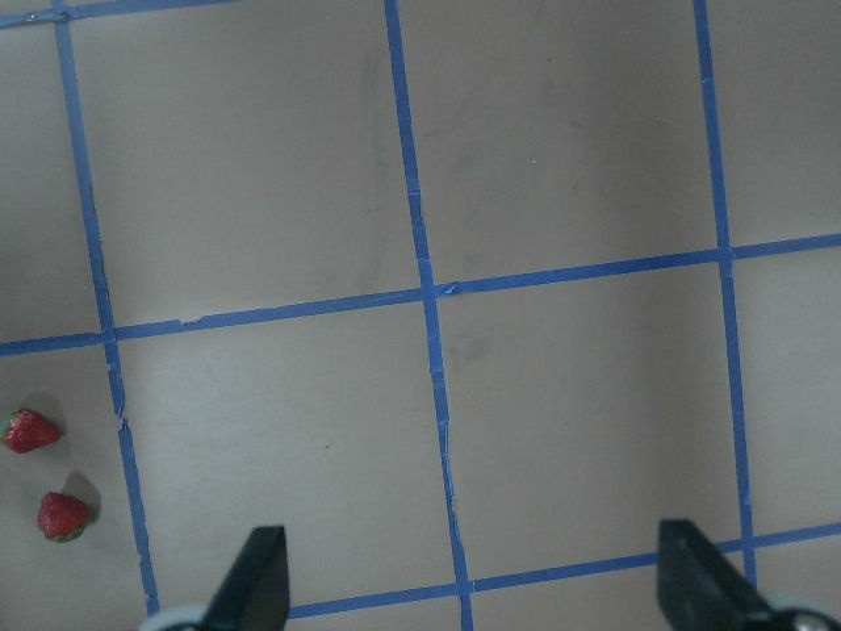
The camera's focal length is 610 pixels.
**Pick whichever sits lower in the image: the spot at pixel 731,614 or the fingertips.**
The spot at pixel 731,614.

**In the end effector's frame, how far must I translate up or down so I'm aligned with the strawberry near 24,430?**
Down by 5.3 cm.

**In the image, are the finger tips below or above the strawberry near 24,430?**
Below.

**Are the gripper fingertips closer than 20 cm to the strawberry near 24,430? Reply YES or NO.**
NO.

